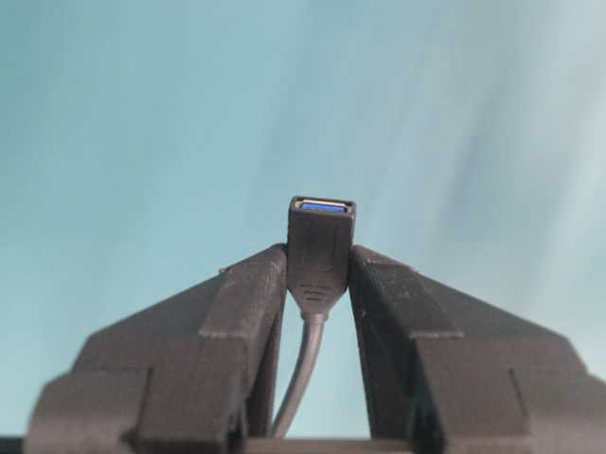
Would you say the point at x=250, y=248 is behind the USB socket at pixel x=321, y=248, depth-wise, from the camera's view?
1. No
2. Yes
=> 2
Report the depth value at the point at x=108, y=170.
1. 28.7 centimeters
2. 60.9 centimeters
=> 1
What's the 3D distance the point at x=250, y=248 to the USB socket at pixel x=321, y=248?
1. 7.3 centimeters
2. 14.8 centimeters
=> 2
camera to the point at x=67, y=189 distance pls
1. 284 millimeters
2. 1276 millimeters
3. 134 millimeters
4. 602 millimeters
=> 1
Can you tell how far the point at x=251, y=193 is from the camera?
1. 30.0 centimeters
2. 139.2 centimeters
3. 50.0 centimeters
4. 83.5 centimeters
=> 1
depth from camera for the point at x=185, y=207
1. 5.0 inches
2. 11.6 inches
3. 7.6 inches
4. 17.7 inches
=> 2
